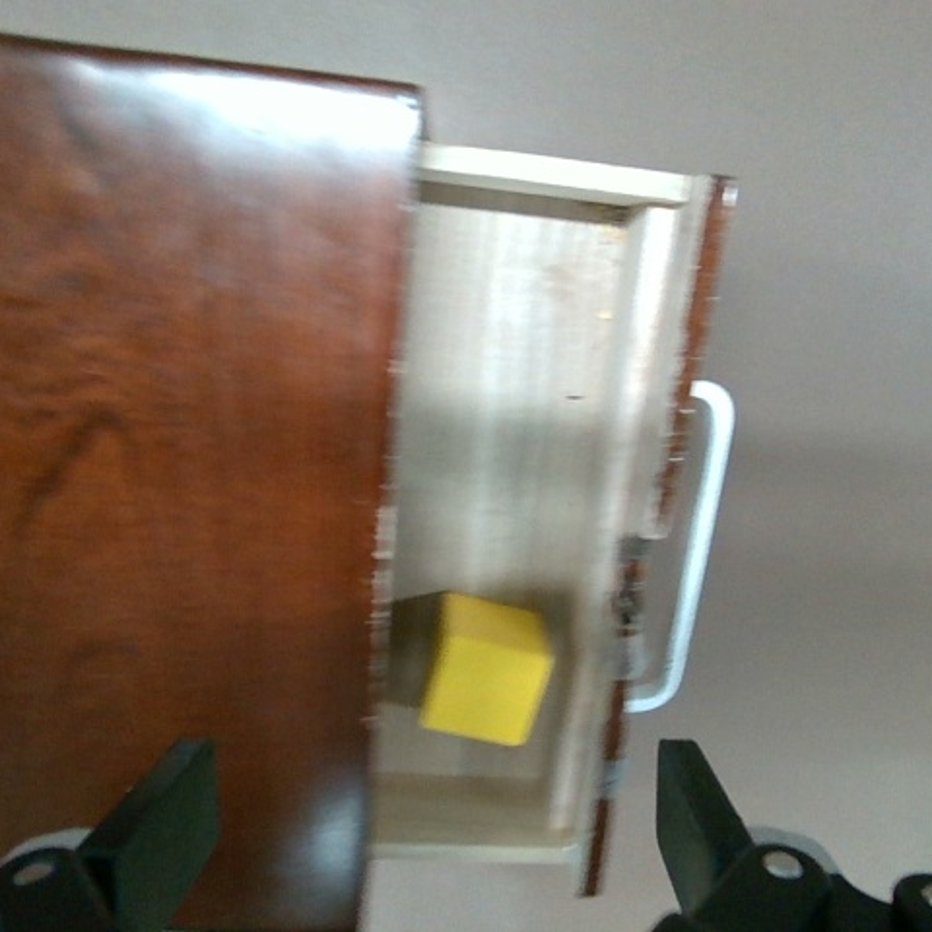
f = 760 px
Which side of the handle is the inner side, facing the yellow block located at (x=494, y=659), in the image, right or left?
Left.
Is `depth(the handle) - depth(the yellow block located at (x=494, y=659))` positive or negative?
Positive.
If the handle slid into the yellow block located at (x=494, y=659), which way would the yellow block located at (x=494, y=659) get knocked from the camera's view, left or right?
Left.
